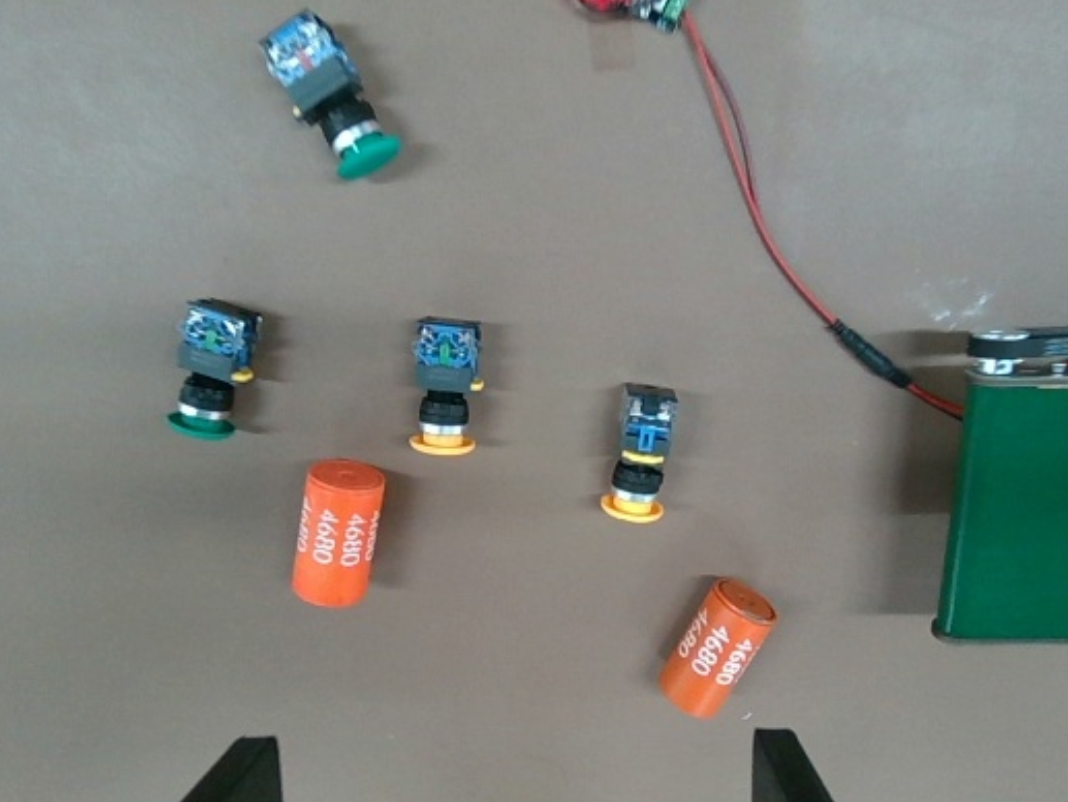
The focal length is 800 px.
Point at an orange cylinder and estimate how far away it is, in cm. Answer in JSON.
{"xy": [343, 490], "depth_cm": 46.9}
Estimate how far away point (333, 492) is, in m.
0.468
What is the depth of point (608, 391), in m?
0.492
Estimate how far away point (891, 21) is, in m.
0.425
